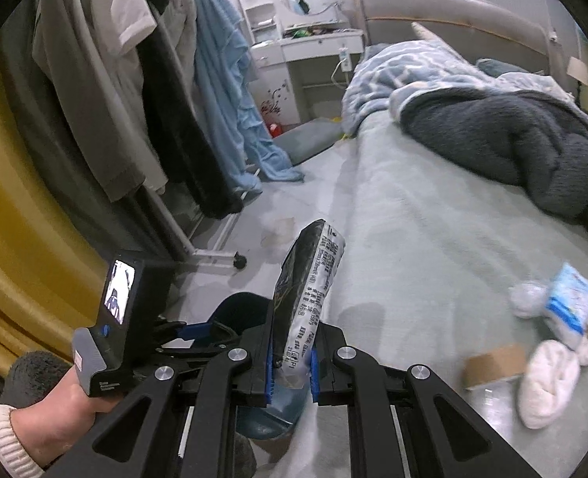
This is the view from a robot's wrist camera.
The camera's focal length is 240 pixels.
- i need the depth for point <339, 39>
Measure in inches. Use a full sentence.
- From the viewpoint of this photo, point <339, 39> is 40.5 inches away.
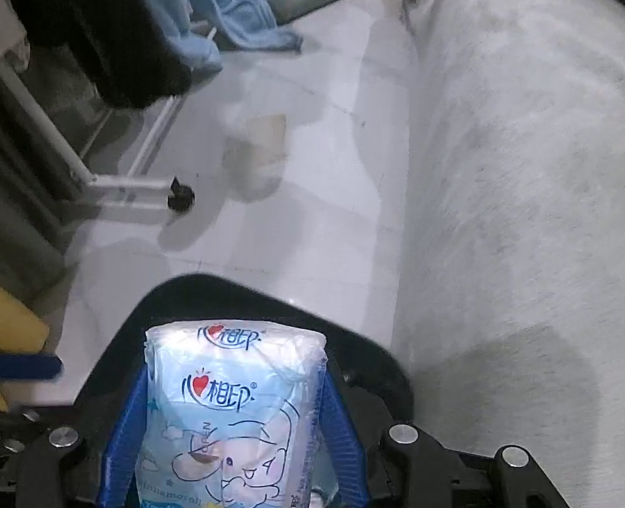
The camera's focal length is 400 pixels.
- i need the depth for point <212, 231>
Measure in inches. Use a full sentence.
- From the viewpoint of this photo, point <212, 231> is 26.1 inches away.
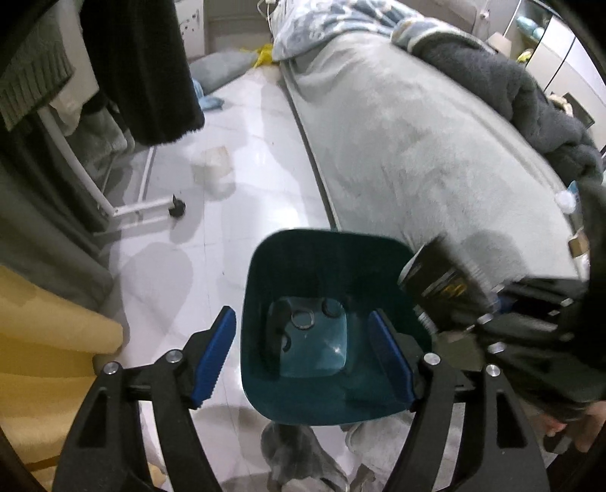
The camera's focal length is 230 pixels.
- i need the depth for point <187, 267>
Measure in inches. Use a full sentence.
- From the viewpoint of this photo, point <187, 267> is 20.6 inches away.
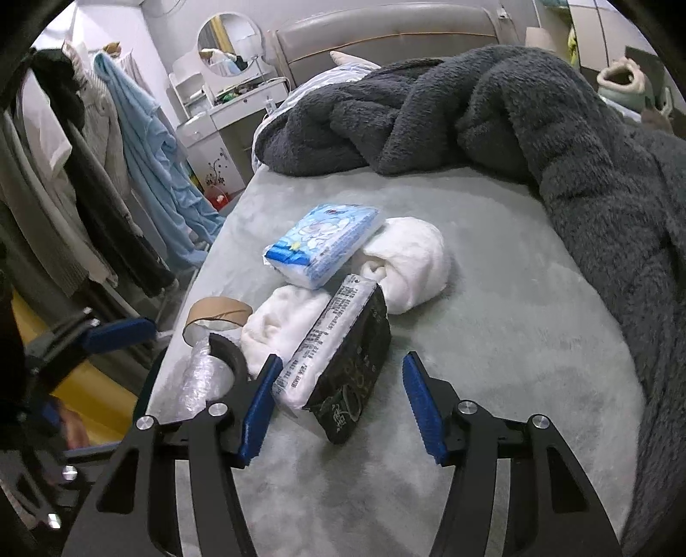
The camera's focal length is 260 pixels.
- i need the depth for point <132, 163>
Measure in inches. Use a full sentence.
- From the viewpoint of this photo, point <132, 163> is 28.8 inches away.
